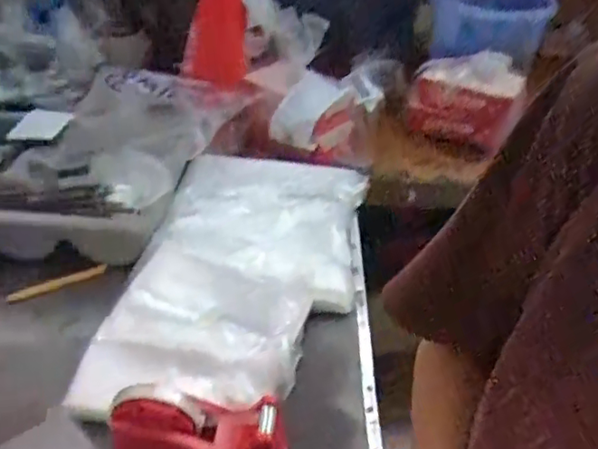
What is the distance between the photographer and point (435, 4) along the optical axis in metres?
1.22

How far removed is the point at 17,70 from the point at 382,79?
0.63 meters

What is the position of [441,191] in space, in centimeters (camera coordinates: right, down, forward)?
(25.5, -5.9, 105.8)

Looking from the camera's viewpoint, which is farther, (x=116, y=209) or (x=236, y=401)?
(x=116, y=209)

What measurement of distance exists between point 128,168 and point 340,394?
17.44 inches

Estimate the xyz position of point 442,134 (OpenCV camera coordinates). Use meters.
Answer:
(0.261, -0.164, 1.073)

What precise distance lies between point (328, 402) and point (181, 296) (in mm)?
213

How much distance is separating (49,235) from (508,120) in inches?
31.37

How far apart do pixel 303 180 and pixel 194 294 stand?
29.7cm

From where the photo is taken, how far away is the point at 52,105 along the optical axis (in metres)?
0.97

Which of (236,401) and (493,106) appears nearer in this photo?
(236,401)

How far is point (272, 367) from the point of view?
0.62 m

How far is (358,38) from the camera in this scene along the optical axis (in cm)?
107.0

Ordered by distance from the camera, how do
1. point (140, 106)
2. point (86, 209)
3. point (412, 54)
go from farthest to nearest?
point (412, 54), point (140, 106), point (86, 209)

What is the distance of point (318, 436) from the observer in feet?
2.00

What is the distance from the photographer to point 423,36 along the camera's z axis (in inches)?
48.09

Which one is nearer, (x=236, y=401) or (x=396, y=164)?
(x=236, y=401)

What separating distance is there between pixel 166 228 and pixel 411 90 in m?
0.53

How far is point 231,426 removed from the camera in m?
0.54

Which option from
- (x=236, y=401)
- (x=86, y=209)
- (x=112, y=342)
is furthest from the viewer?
(x=86, y=209)

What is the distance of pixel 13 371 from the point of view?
65.3cm

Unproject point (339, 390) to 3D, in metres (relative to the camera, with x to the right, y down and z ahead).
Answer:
(0.045, 0.183, 0.652)

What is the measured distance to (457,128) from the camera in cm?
107.6
